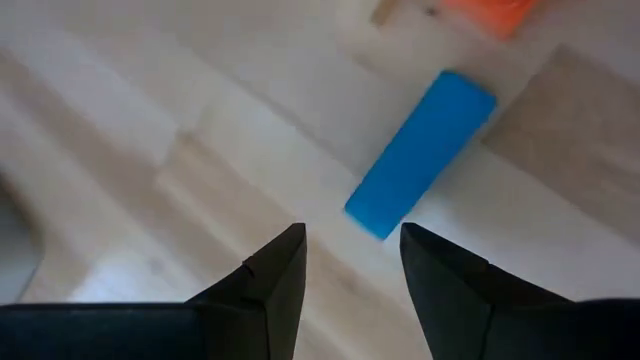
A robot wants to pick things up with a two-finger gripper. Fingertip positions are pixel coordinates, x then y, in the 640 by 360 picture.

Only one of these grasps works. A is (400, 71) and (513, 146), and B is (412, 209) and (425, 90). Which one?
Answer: A

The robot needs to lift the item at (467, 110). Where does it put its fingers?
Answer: [[372, 128], [458, 191]]

